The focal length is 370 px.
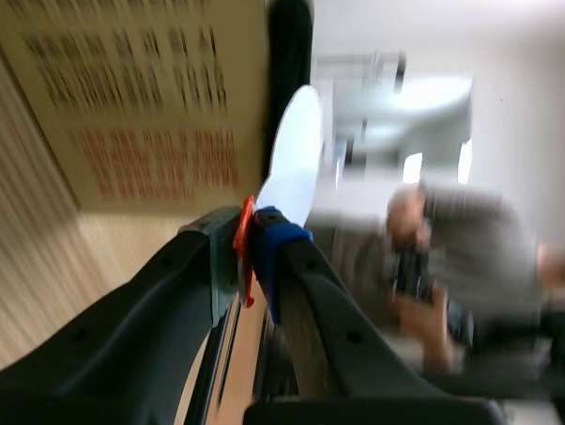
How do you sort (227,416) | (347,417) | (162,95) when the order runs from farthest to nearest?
(227,416)
(162,95)
(347,417)

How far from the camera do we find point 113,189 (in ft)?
0.552

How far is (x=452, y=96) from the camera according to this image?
2.457 meters

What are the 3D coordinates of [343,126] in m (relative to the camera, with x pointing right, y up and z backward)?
(0.445, 0.632, -2.697)

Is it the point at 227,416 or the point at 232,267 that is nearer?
the point at 232,267

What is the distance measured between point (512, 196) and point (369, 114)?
1089 millimetres

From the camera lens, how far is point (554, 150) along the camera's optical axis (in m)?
2.259

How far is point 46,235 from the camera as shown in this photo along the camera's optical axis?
175 millimetres

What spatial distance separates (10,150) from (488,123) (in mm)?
2653

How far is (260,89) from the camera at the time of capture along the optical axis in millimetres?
131

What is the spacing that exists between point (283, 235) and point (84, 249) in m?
0.149

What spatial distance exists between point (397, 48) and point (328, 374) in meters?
2.569

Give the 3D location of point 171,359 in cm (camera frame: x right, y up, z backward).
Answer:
(-2.5, -3.3, -8.2)

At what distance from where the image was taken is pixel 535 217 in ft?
7.557

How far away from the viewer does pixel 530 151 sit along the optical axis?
7.493 ft

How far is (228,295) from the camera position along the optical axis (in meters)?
0.116

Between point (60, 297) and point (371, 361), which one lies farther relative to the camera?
point (60, 297)

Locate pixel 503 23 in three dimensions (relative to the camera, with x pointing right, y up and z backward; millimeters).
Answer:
(1186, 1016, -1933)

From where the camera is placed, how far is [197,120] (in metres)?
0.141

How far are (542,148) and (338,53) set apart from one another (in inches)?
56.09

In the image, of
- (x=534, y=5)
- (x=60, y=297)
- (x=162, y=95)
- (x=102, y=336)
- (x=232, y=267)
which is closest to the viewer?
(x=102, y=336)

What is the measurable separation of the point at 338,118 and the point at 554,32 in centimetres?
133.6
